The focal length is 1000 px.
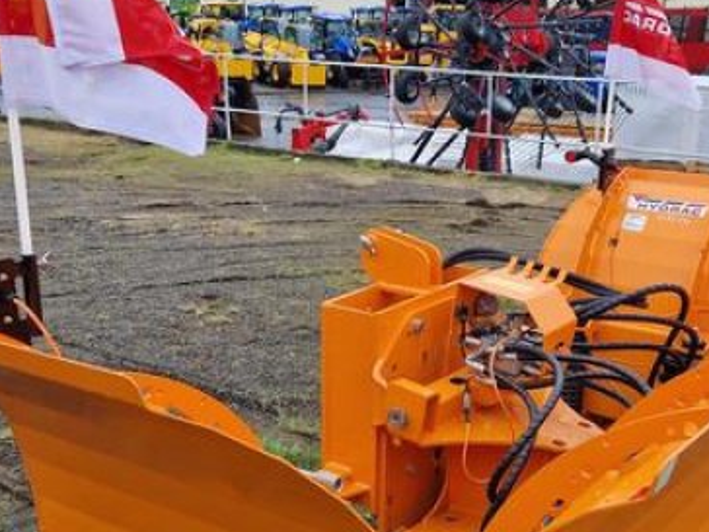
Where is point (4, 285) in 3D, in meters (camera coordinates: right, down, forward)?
(-0.83, 0.05, 2.37)

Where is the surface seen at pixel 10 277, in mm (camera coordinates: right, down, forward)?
(-818, 31, 2386)

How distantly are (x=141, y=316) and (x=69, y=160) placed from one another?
7194mm

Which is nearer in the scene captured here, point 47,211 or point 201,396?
point 201,396

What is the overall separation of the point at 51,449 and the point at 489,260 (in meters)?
1.84

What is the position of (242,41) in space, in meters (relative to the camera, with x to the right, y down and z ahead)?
(-2.86, -5.65, 26.18)

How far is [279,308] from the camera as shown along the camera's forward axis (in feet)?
22.3

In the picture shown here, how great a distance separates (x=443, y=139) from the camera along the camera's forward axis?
1379cm

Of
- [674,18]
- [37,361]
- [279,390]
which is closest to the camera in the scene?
[37,361]

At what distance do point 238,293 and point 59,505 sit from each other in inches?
194

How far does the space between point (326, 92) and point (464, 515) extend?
26.1 meters

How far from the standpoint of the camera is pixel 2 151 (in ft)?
44.8

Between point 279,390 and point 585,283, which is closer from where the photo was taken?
point 585,283

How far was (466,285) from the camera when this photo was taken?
10.2 ft

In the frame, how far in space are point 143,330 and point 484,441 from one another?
3835 millimetres

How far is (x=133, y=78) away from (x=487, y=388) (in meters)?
1.32

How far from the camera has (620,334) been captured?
150 inches

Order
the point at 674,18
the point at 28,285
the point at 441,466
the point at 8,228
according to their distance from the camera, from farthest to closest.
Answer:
the point at 674,18 → the point at 8,228 → the point at 441,466 → the point at 28,285

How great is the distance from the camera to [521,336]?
3053mm

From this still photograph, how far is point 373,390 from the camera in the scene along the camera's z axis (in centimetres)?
284

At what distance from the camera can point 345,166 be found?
1315 centimetres

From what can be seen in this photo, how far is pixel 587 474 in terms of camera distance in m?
1.76

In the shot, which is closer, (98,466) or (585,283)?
(98,466)
